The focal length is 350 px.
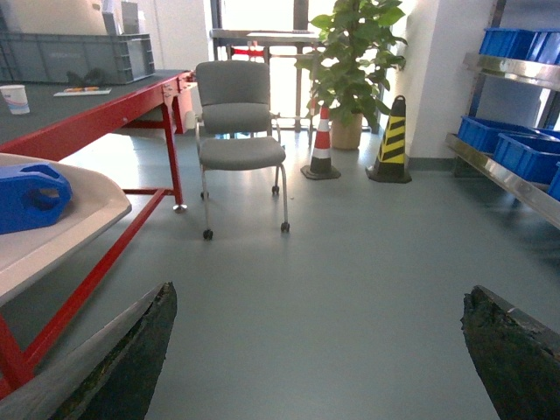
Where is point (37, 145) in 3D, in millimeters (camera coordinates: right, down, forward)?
(-709, -203, 999)

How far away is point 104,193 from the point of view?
331 millimetres

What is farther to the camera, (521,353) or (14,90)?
(14,90)

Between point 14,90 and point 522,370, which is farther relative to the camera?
point 14,90

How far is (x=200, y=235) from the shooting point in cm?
204.7

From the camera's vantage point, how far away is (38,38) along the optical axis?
171.0 cm

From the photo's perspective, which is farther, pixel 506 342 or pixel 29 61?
pixel 29 61

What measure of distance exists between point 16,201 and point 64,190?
1.42 inches

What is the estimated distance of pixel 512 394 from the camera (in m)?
0.079

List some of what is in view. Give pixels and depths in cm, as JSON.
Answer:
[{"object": "tray", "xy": [61, 232], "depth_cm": 29.5}]

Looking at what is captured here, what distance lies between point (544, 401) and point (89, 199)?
35.3 cm

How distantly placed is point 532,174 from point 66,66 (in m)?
2.503

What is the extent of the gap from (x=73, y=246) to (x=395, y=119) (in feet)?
8.970

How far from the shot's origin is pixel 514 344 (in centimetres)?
7.9

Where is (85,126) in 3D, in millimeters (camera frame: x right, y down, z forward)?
(-699, -316, 1223)

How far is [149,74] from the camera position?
2.079 meters

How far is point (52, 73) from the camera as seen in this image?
1.780m

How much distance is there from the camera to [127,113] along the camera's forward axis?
1.538 m
